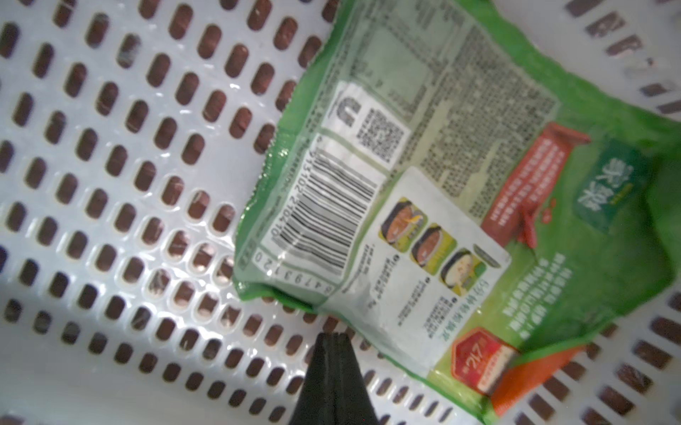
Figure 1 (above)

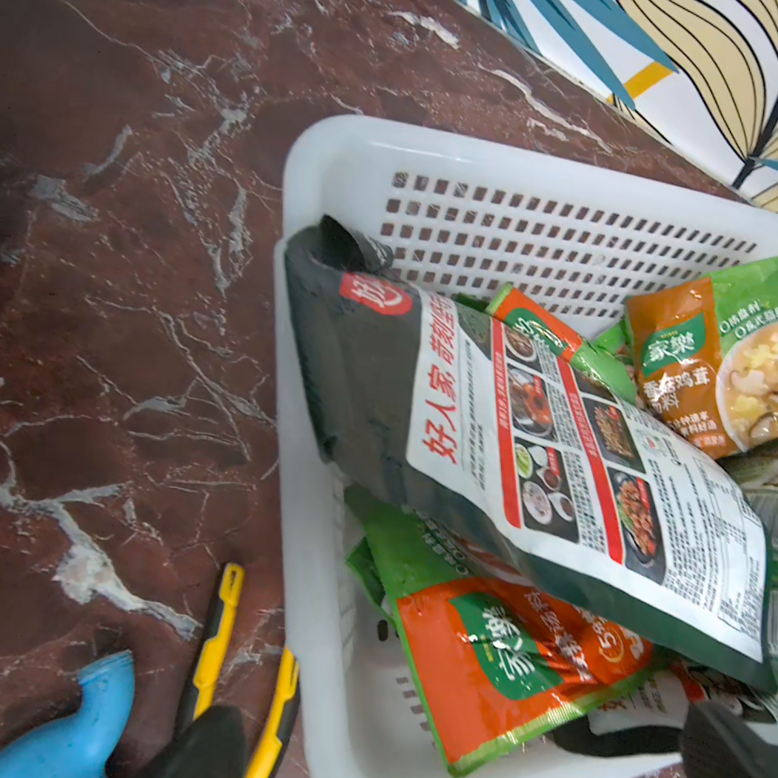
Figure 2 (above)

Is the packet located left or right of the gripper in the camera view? right
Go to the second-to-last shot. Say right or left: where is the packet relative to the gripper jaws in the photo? right
